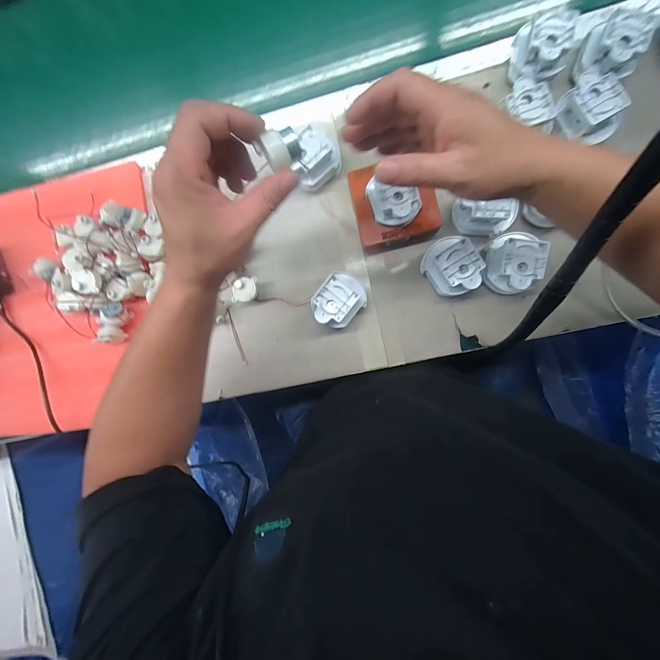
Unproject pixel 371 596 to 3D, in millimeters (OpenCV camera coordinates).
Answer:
(24, 156, 172)

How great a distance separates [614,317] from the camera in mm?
356

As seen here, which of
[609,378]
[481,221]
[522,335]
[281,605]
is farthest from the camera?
[609,378]

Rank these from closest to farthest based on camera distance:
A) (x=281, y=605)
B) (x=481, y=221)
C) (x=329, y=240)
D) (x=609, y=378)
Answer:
(x=281, y=605)
(x=481, y=221)
(x=329, y=240)
(x=609, y=378)

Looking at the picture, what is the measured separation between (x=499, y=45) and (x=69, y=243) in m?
0.63

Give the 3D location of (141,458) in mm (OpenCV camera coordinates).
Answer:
(-174, 119, 271)

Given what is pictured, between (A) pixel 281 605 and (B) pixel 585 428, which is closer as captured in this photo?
(A) pixel 281 605

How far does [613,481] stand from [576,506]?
0.130 ft

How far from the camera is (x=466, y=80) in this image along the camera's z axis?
38.4cm

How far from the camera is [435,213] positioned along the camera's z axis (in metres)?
0.36

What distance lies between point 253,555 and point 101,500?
152 millimetres

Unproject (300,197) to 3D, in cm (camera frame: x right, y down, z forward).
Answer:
(-4.1, -18.5, 41.1)

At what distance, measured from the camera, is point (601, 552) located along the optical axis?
154mm

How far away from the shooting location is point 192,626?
177 mm

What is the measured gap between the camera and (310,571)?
0.19 meters

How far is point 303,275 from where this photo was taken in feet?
1.34

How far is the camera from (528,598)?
151 millimetres

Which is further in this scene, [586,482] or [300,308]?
[300,308]

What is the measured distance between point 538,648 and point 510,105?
45.9 centimetres

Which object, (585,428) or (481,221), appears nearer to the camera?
(481,221)

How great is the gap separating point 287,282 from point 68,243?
1.007 ft

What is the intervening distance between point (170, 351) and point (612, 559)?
12.67 inches

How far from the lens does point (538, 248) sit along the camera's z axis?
1.065 feet
